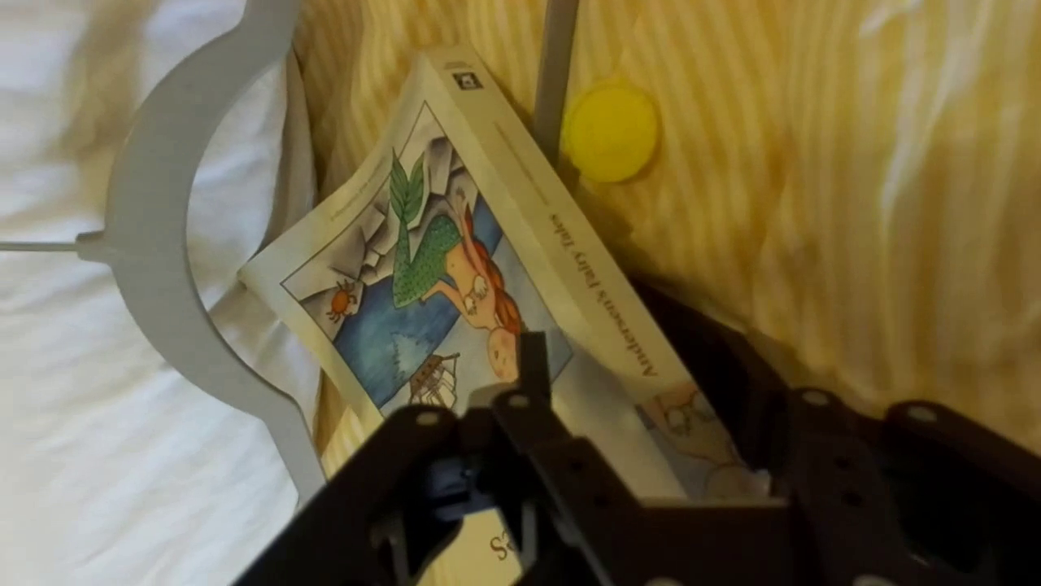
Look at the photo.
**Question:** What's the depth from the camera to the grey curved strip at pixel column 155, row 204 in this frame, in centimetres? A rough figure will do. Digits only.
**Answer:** 17

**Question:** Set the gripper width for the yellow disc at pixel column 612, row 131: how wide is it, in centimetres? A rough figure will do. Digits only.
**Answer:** 3

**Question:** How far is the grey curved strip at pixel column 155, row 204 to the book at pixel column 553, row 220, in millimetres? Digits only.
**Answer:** 115

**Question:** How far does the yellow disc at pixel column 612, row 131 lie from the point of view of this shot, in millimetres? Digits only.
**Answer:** 191

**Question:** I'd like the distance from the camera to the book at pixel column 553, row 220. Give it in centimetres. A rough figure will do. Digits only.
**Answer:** 17

